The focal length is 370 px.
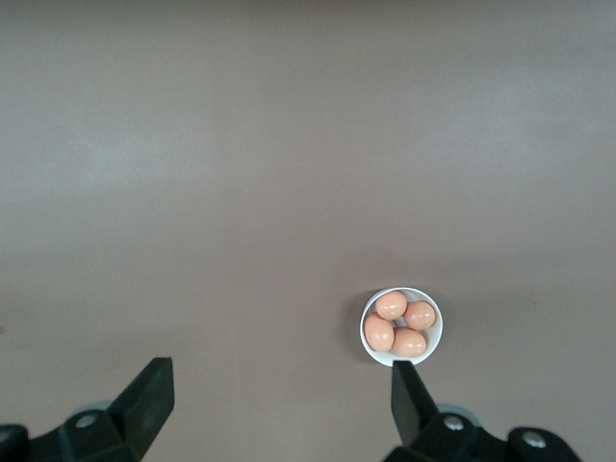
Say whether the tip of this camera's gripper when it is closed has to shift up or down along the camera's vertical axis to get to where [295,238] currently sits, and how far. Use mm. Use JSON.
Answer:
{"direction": "up", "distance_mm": 51}

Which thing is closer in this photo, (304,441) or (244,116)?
(244,116)

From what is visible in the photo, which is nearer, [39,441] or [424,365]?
[39,441]

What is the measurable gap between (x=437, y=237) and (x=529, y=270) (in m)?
0.156

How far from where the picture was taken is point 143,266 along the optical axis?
55.1 centimetres

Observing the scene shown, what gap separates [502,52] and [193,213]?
0.504 metres

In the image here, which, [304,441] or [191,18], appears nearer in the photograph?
[191,18]

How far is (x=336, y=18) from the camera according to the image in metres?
0.519

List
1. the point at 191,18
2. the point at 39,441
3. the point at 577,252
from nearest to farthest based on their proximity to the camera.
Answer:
the point at 39,441 < the point at 191,18 < the point at 577,252

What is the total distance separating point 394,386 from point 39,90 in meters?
0.615

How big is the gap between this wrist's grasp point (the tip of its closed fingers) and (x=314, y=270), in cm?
39.6

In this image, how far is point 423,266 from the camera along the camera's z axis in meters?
0.564

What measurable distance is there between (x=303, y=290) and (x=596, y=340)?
18.57 inches

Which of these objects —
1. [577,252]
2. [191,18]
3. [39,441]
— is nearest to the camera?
[39,441]

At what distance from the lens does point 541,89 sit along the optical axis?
0.539m

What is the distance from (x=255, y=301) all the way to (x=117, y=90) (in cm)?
36.0

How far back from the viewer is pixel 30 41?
510 millimetres

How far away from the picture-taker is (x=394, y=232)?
1.825ft

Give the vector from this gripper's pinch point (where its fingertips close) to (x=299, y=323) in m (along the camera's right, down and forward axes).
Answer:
(-0.005, 0.080, 0.404)

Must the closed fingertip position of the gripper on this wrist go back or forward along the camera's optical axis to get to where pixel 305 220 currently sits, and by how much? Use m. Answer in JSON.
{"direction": "forward", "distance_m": 0.387}

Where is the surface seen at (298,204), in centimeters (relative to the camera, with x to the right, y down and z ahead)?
(-1.7, -4.1, 54.8)

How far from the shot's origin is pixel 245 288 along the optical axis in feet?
1.835

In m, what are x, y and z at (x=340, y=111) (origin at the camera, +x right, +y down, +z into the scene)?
(0.043, -0.174, 0.534)

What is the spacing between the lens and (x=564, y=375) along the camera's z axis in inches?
23.21

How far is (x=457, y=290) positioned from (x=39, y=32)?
703mm

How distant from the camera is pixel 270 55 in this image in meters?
0.522

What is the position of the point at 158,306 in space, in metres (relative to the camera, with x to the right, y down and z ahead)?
(-0.229, 0.111, 0.559)
